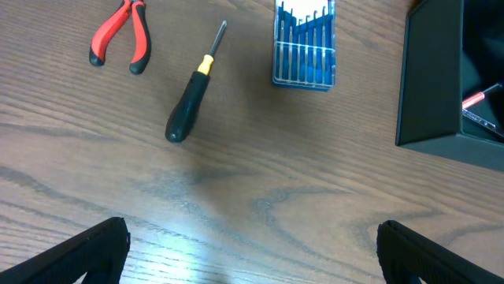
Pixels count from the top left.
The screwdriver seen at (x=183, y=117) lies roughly 182mm from the fingertips.
